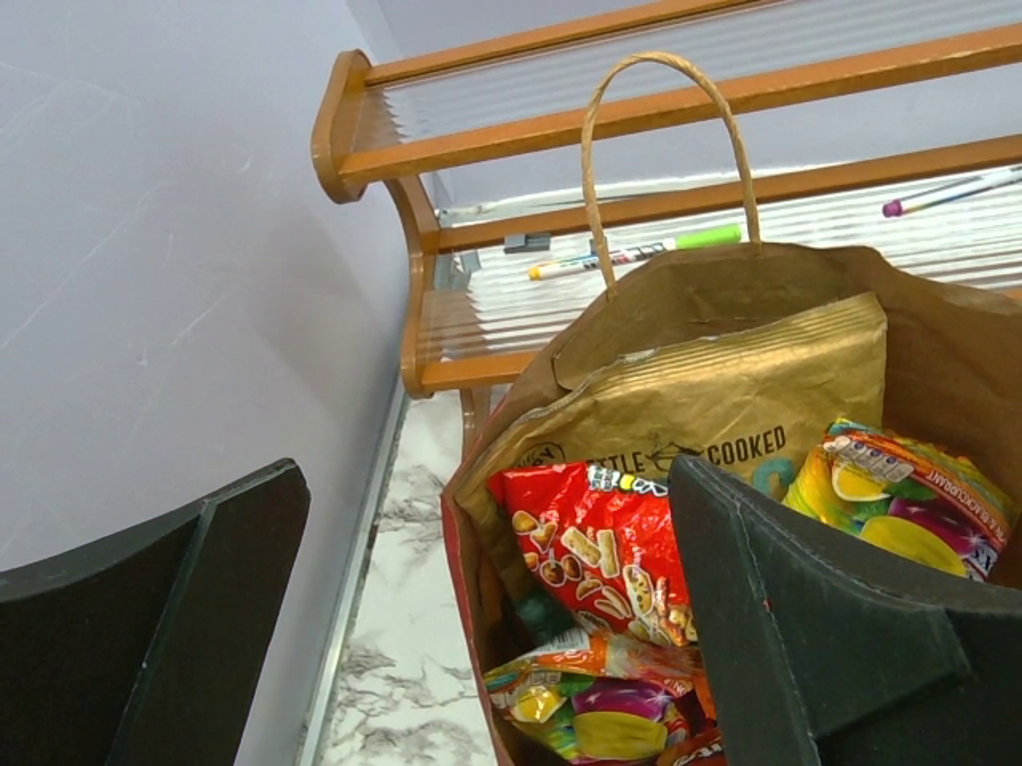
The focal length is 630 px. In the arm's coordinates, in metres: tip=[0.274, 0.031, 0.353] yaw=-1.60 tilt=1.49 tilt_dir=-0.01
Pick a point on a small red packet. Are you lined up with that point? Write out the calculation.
Small red packet: at (594, 530)
Spot straight below the gripper: (588, 651)
Error right in the image ≈ 0.013 m
Error up in the image ≈ 0.036 m
Image right, in the arm's axes = (cos(yaw), sin(yaw)) = (cos(-1.60), sin(-1.60)) = (-0.029, -1.000)
Image up, in the arm's axes = (-sin(yaw), cos(yaw)) = (1.000, -0.029)
Move = error right × image right + error up × image up = 0.013 × (-0.029, -1.000) + 0.036 × (1.000, -0.029) = (0.036, -0.014) m
Goal = tip + move = (0.274, 0.031) + (0.036, -0.014) = (0.310, 0.017) m
Distance to move = √(0.036² + (-0.014)²) = 0.039 m
Lined up (within 0.02 m)? 0.039 ≥ 0.02, so no
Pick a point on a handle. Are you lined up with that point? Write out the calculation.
Handle: at (676, 63)
Spot straight below the gripper: (588, 651)
Error right in the image ≈ 0.070 m
Error up in the image ≈ 0.171 m
Image right, in the arm's axes = (cos(yaw), sin(yaw)) = (cos(-1.60), sin(-1.60)) = (-0.029, -1.000)
Image up, in the arm's axes = (-sin(yaw), cos(yaw)) = (1.000, -0.029)
Move = error right × image right + error up × image up = 0.070 × (-0.029, -1.000) + 0.171 × (1.000, -0.029) = (0.169, -0.075) m
Goal = tip + move = (0.274, 0.031) + (0.169, -0.075) = (0.443, -0.044) m
Distance to move = √(0.169² + (-0.075)²) = 0.185 m
Lined up (within 0.02 m)? 0.185 ≥ 0.02, so no
